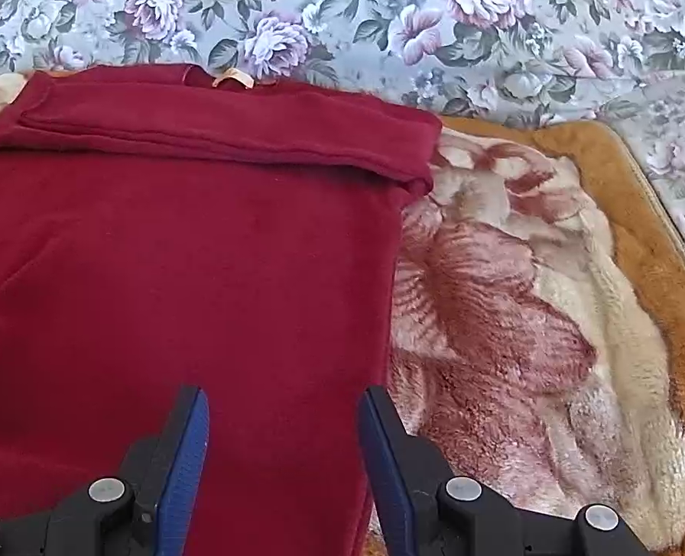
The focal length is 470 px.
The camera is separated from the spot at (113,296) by 221 millimetres.
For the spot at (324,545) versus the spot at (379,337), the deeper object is the spot at (379,337).
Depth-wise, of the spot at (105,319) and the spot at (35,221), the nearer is the spot at (105,319).
